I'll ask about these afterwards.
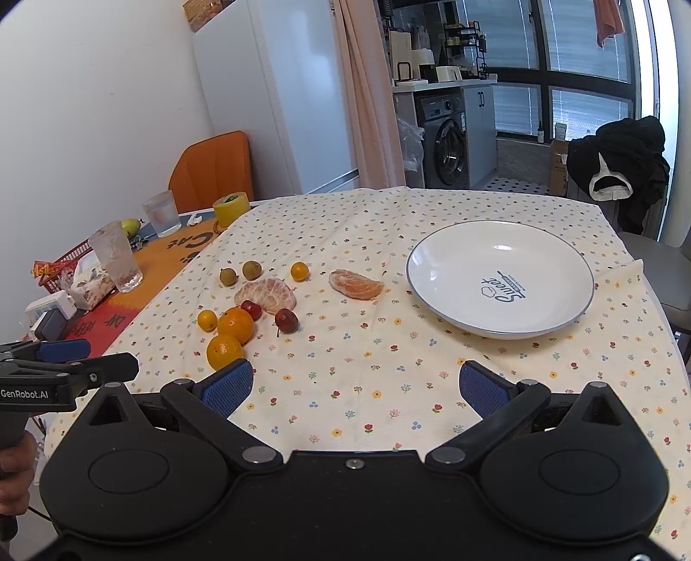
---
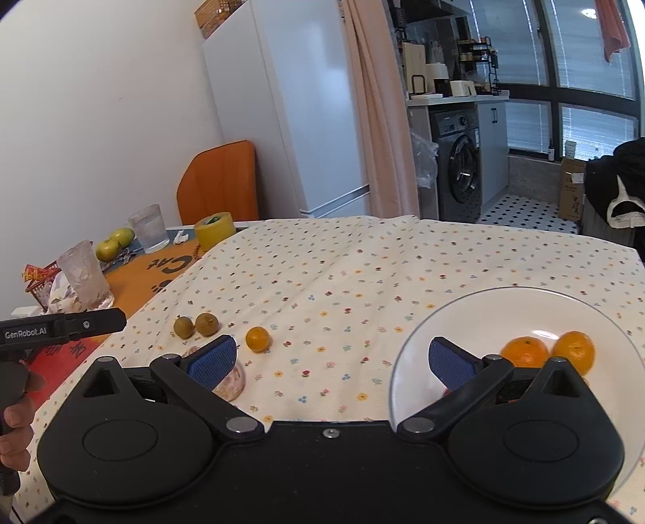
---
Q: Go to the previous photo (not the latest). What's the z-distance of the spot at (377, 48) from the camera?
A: The camera is 107.9 centimeters from the spot at (377, 48).
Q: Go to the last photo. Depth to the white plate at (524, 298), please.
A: Roughly 22.4 centimeters.
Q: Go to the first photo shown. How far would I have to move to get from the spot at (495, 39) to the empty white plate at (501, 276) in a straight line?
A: Roughly 279.9 centimeters.
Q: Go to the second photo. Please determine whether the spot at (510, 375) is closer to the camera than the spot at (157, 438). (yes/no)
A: no
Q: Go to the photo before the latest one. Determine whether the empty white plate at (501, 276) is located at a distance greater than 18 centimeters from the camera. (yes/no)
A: yes
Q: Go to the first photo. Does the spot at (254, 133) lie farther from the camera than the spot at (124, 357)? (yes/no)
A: yes
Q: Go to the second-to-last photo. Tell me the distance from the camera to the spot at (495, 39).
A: 193.0 centimeters from the camera.
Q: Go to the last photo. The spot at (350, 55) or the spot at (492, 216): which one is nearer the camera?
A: The spot at (350, 55) is the nearer one.
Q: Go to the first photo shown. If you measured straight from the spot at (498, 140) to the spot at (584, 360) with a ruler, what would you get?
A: I get 272.0 centimeters.
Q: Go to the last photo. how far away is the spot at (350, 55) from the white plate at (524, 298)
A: Approximately 111.2 centimeters.
